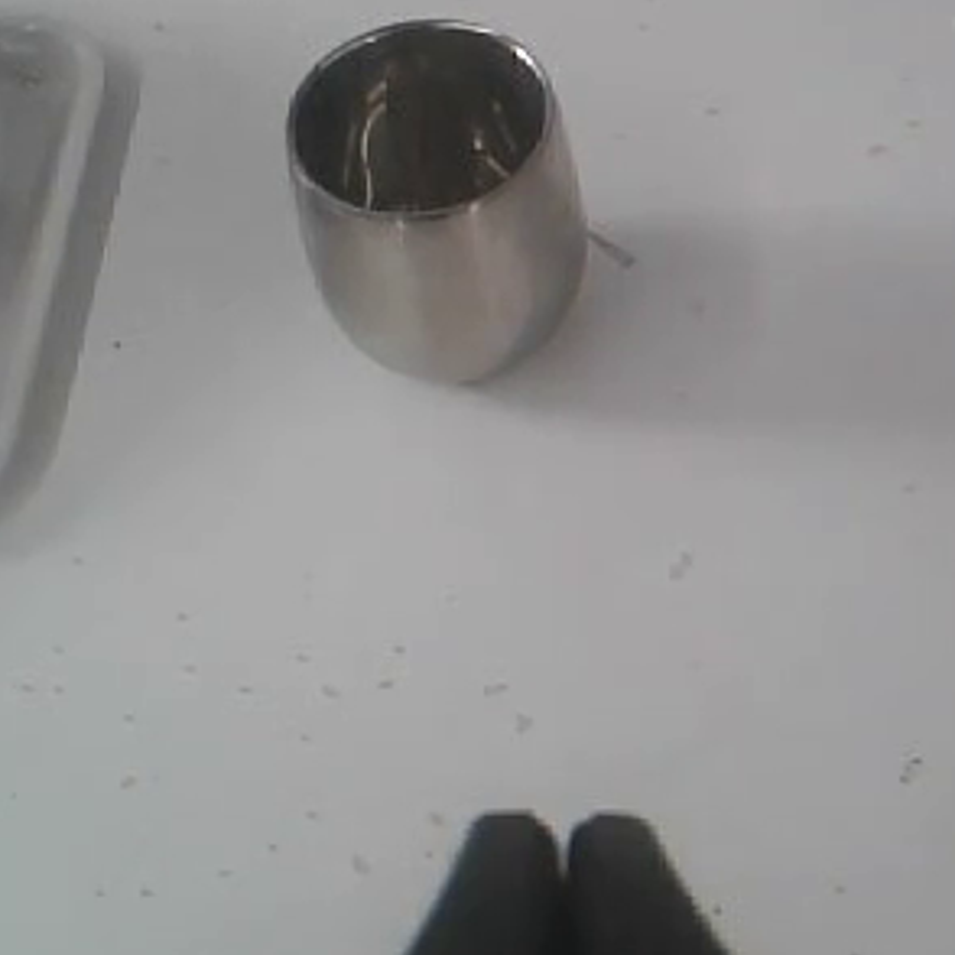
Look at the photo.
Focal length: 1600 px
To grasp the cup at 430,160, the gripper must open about 7.1 centimetres.
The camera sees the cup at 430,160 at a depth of 44.1 centimetres.
